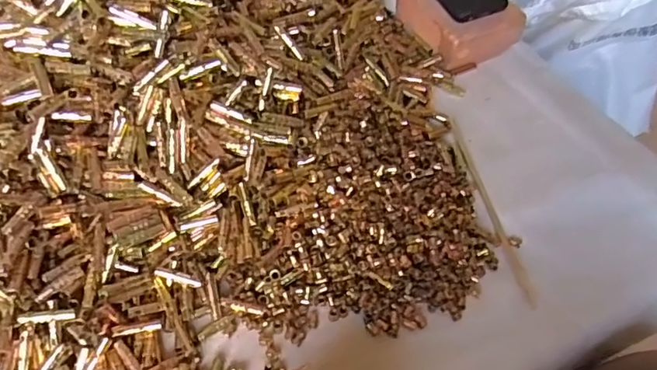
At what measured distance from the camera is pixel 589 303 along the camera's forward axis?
1.590 feet

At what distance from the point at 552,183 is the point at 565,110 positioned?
0.119m

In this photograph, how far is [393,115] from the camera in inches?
21.74

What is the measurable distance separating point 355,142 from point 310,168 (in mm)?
48

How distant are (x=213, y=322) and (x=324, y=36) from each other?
288mm

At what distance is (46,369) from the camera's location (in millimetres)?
412

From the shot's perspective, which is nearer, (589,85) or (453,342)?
(453,342)

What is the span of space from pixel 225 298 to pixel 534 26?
578 mm

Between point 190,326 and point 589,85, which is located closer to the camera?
point 190,326

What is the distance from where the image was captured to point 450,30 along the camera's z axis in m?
0.608

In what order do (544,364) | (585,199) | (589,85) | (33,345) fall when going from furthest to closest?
(589,85) > (585,199) > (544,364) > (33,345)

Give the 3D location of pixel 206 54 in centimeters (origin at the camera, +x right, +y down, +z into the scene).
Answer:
(-10.9, -11.6, 47.9)

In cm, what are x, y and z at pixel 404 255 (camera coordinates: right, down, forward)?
(6.7, 6.2, 47.1)

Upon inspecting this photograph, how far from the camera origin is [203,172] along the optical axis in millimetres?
479

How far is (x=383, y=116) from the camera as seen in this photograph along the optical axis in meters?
0.548

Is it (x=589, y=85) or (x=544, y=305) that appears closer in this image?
(x=544, y=305)

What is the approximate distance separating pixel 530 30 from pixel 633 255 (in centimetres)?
38.3

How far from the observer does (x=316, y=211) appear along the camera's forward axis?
1.574 feet

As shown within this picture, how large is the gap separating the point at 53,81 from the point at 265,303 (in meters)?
0.258

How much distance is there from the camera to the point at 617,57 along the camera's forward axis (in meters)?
0.790

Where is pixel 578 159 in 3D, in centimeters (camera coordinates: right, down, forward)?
(26.1, -2.6, 55.9)

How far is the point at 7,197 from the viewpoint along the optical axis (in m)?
0.424

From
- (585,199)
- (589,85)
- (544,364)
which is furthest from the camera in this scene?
(589,85)
